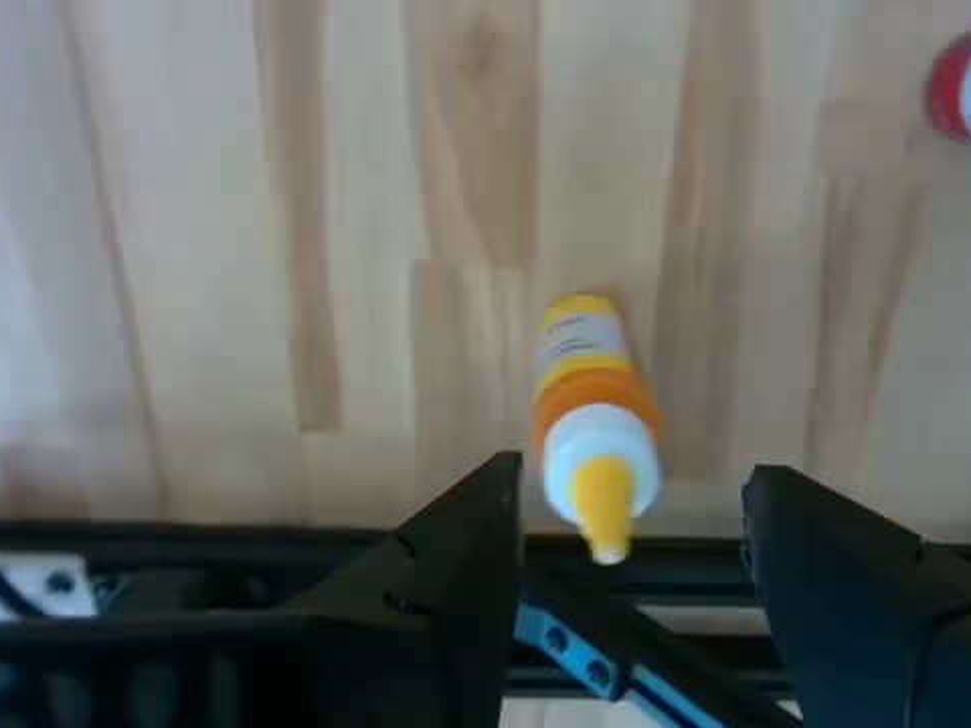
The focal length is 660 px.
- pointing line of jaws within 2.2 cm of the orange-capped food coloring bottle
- yes
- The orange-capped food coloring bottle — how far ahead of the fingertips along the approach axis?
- approx. 5.1 cm
